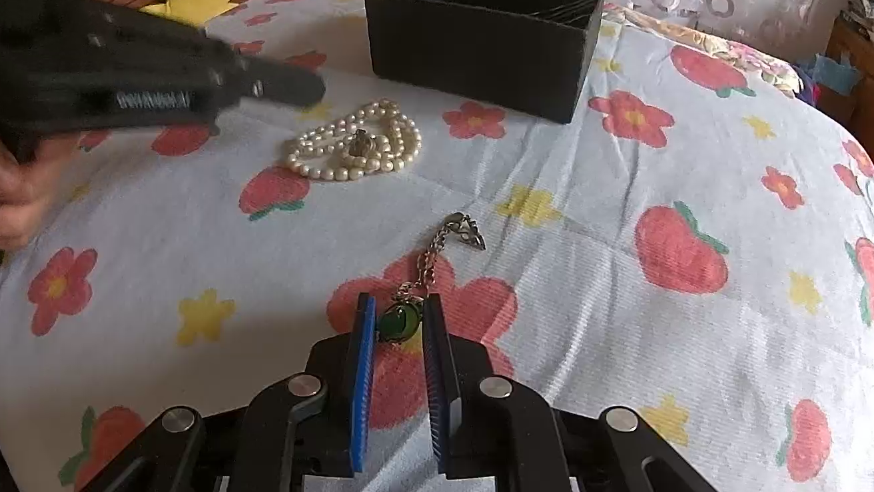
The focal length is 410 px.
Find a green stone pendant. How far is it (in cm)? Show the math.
Position in the image: (402, 317)
Endpoints: (399, 301), (399, 342)
Size in pixels = 342 - 301 = 41 px
True size: about 1.4 cm
Distance from the camera = focal length * true size / size in pixels = 410 * 1.4 / 41 = 14.0 cm
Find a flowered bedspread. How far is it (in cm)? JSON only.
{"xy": [695, 254], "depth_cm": 14.2}
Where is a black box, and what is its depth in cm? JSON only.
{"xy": [499, 31], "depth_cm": 19.0}
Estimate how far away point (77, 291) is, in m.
0.151
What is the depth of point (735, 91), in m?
0.235
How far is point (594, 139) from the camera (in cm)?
19.8
